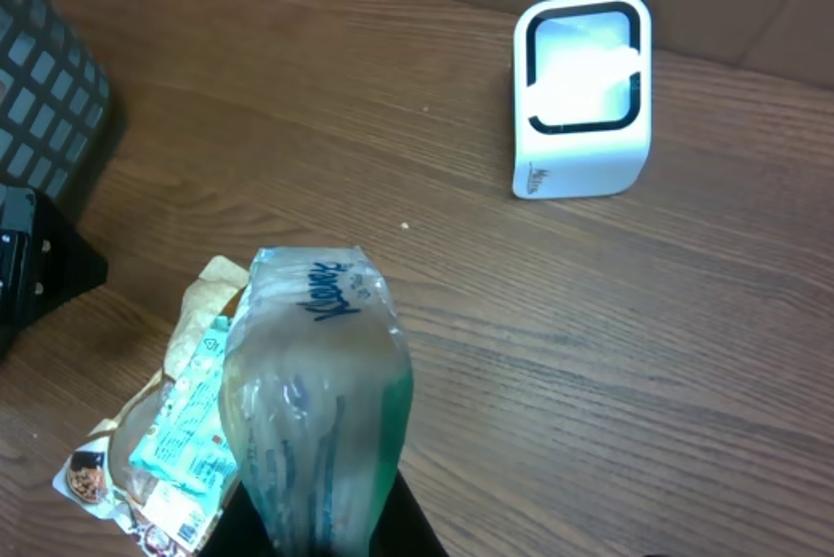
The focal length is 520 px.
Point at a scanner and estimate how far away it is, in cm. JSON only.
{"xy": [579, 97], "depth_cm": 35.6}
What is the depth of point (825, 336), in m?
0.348
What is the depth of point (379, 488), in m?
0.070
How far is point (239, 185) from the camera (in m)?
0.477
